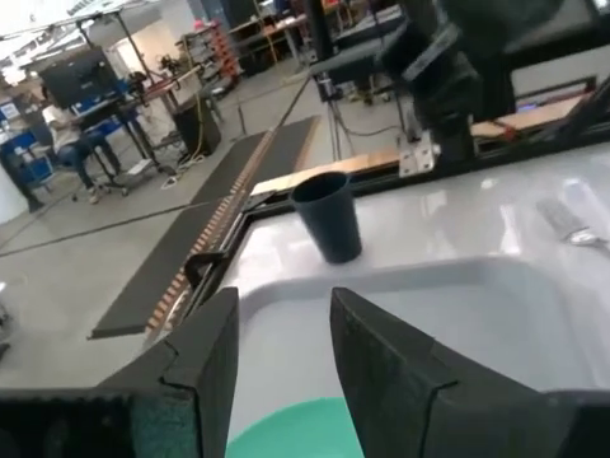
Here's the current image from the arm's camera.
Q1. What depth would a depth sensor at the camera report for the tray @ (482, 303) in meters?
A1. 0.412

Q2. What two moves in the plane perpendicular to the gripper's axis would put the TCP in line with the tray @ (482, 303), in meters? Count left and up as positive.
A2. -0.225, -0.152

